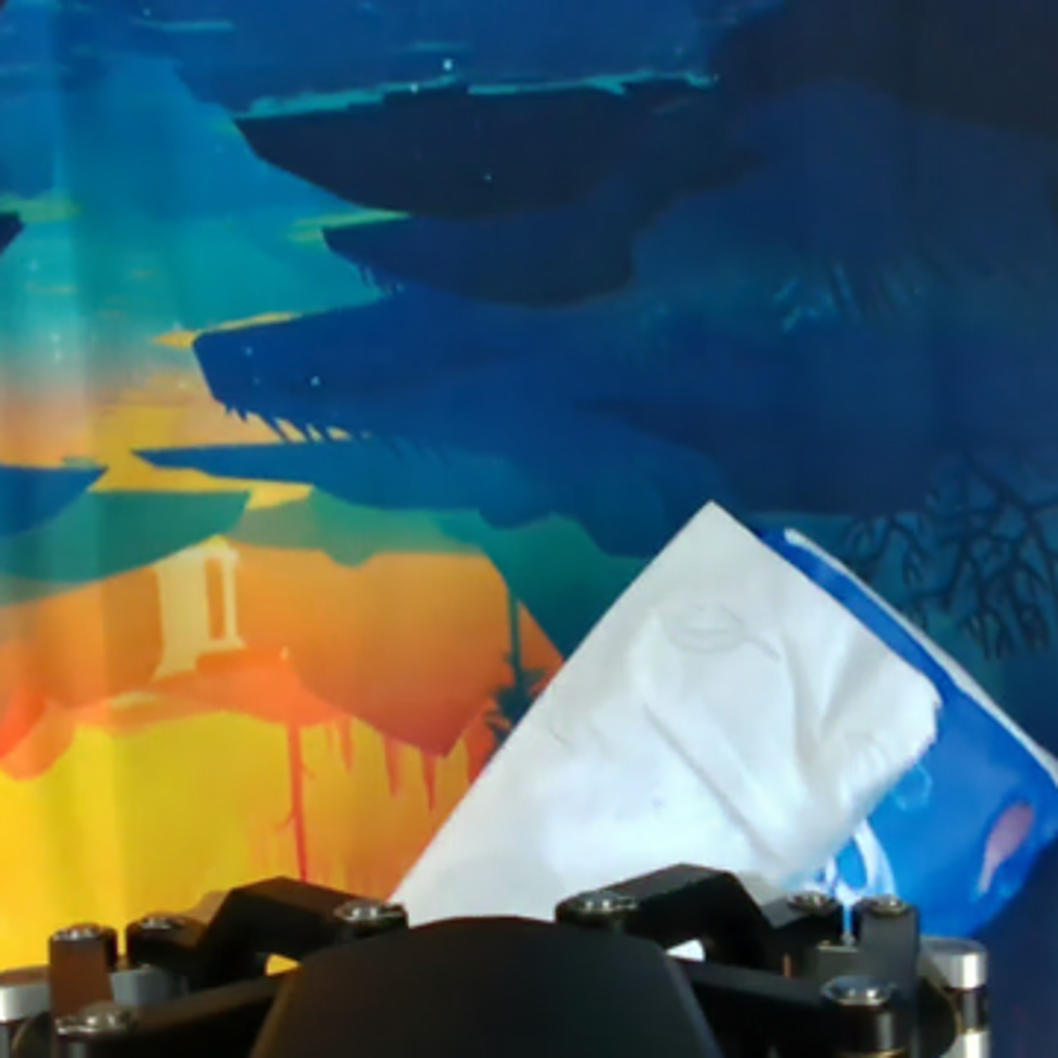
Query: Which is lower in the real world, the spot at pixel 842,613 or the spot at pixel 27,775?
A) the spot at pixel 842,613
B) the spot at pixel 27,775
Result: B) the spot at pixel 27,775
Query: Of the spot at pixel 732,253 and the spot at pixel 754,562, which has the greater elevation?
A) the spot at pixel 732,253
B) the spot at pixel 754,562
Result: B) the spot at pixel 754,562
